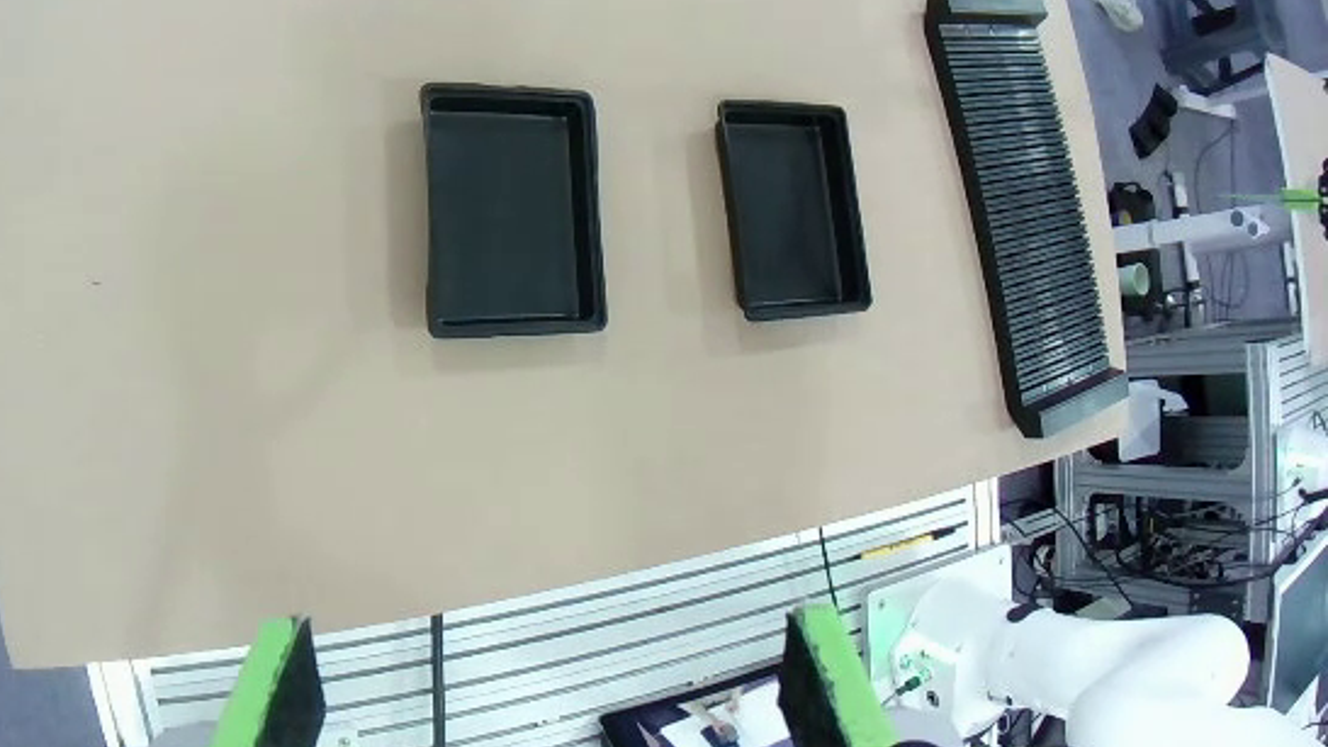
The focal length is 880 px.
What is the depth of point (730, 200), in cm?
71.8
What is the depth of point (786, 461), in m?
0.753
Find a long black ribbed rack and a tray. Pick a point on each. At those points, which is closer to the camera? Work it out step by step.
Long black ribbed rack: pixel (1000, 105), depth ≈ 83.5 cm
Tray: pixel (509, 149), depth ≈ 67.2 cm
Compare the depths: 67.2 < 83.5
Closer: tray
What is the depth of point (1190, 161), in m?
2.469
